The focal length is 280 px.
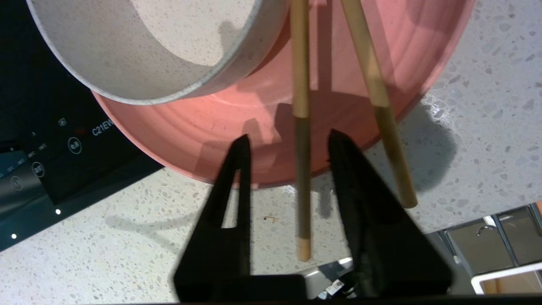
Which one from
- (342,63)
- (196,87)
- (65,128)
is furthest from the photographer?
(65,128)

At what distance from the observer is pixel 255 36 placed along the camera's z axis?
10.0 cm

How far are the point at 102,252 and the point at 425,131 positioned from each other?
0.834 ft

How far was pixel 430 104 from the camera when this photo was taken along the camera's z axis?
138 millimetres

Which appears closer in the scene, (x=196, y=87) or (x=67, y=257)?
(x=196, y=87)

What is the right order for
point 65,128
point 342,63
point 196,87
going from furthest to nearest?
point 65,128 > point 342,63 > point 196,87

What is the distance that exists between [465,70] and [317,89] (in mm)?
71

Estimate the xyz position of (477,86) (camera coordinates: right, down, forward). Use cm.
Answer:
(10.1, -3.4, 13.1)

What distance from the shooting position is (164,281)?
0.214 m

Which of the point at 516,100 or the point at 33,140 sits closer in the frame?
the point at 516,100

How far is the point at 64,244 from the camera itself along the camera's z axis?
23.9cm

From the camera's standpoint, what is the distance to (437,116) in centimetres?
13.8

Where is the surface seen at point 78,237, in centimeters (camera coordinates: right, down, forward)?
(-16.2, 6.9, 23.2)

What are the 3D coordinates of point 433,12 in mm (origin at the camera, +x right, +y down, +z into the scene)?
(73, -64, 120)

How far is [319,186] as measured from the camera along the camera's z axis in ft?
0.536

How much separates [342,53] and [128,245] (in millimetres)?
210

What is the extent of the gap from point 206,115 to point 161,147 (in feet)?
0.107

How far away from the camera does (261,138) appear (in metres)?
0.161

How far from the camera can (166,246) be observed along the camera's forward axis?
0.678 ft

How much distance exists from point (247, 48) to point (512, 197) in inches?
5.82

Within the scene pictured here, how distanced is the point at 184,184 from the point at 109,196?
2.72 inches

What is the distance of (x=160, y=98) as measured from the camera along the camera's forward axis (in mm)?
109

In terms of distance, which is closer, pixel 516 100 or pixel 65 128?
pixel 516 100
